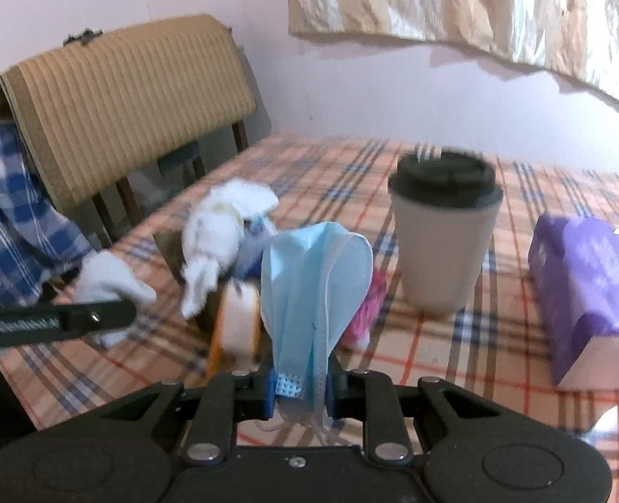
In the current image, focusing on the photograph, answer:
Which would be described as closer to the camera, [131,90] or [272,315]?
[272,315]

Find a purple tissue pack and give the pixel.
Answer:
[589, 281]

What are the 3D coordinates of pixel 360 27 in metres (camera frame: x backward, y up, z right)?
(-0.824, 0.708, 0.166)

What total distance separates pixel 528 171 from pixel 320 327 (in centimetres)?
56.1

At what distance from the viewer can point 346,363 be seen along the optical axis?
0.233 m

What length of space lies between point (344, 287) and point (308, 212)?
30.9 centimetres

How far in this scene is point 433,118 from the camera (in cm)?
95.3

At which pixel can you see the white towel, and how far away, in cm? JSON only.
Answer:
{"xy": [217, 234], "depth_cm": 25.8}

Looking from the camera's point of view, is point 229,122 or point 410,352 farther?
point 229,122

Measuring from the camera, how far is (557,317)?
7.54 inches

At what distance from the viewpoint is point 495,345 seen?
0.723ft

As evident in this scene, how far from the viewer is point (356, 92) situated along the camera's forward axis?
102.0cm

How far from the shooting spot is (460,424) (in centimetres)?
5.9

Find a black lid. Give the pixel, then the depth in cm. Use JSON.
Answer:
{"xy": [446, 183], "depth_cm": 18.5}

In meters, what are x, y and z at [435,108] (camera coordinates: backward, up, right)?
(-0.930, 0.475, 0.414)

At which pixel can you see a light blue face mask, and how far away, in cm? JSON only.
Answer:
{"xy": [312, 289], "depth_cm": 11.6}

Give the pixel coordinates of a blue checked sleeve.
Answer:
[2,203]

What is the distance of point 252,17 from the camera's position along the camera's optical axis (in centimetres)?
97.9

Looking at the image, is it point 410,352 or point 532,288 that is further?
point 532,288

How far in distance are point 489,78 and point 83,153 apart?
3.819ft

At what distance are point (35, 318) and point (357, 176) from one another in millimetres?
461

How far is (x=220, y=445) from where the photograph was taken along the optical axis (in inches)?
2.12
